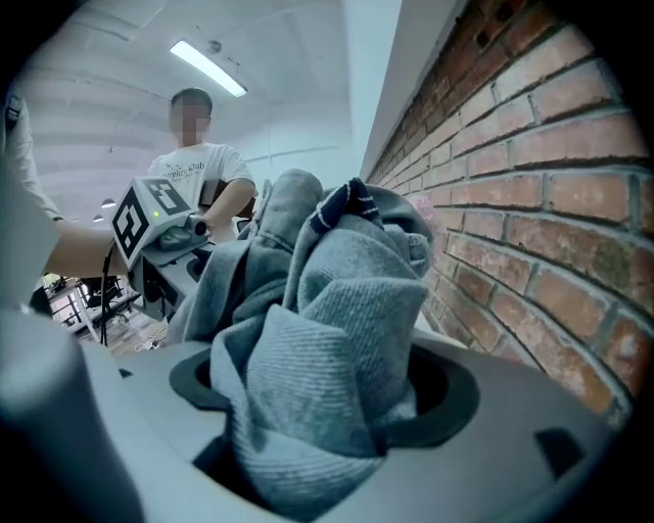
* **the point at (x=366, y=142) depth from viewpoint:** 0.76m
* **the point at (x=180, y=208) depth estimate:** 0.14m
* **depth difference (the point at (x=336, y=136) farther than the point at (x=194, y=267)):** 1.94m
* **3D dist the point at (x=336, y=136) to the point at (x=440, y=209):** 2.58m
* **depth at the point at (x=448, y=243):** 0.33m
